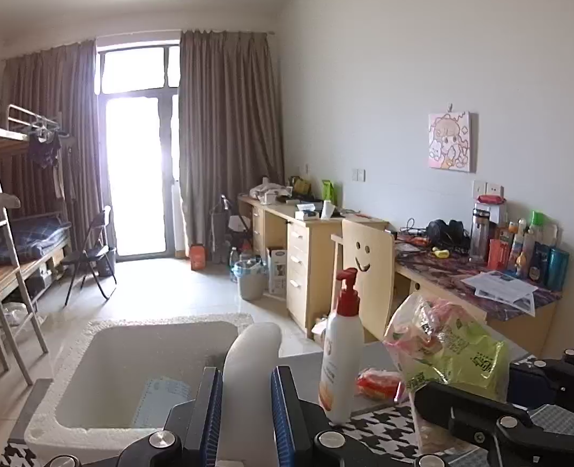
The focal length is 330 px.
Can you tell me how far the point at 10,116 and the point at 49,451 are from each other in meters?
2.938

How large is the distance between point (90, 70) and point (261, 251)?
9.194 ft

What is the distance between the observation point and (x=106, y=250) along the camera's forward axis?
2.688 m

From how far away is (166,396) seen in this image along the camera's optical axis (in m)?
0.226

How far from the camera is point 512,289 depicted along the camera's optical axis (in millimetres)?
887

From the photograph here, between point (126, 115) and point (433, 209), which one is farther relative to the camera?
point (126, 115)

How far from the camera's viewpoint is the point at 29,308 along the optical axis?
1528 millimetres

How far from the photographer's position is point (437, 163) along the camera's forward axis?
1.600m

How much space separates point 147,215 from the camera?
140.47 inches

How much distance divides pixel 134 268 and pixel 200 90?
2.114 m

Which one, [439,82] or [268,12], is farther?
[268,12]

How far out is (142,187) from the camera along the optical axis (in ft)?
11.479

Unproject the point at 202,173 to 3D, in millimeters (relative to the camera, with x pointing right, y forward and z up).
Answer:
(-914, 3565, 683)

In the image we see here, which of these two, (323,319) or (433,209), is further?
(323,319)

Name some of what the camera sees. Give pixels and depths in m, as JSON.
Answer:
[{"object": "foam roll", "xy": [251, 363], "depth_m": 0.128}]

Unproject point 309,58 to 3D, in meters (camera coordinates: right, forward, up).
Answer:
(0.261, 2.890, 1.709)

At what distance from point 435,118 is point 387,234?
884 millimetres

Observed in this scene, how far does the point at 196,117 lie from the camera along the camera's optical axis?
3.448 m
